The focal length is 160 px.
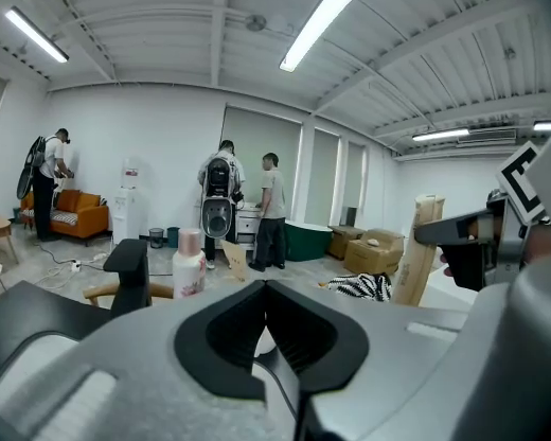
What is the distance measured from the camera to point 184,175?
2.35 metres

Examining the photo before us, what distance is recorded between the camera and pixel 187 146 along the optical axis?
227.3 centimetres

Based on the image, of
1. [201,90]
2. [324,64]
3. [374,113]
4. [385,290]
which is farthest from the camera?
[374,113]

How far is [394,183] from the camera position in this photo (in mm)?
4160

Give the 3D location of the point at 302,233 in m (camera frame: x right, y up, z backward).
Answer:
(0.434, -0.215, -2.570)

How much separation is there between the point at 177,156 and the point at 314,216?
293.5 cm

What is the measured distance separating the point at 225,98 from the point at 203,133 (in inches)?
31.22

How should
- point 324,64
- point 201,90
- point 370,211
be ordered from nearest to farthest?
point 324,64
point 201,90
point 370,211

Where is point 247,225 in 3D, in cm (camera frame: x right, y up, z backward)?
(-41.0, -7.3, -232.0)

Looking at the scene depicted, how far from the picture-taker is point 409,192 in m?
3.86

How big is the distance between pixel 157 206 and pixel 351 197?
4169 millimetres

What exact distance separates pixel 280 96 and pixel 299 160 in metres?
1.30

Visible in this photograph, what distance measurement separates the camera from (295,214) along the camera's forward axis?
127.74 inches

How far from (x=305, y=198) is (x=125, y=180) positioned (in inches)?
125.35

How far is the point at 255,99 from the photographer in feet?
8.29

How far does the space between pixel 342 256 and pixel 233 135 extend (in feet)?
9.79

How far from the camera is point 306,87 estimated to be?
7.339 ft

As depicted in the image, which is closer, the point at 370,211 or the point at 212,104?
the point at 212,104

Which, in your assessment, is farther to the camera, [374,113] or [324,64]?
[374,113]

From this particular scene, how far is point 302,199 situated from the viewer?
3.21m

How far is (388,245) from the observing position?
2227 mm

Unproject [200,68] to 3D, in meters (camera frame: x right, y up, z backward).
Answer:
(-1.177, 2.432, -1.745)

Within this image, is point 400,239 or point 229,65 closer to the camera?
point 229,65
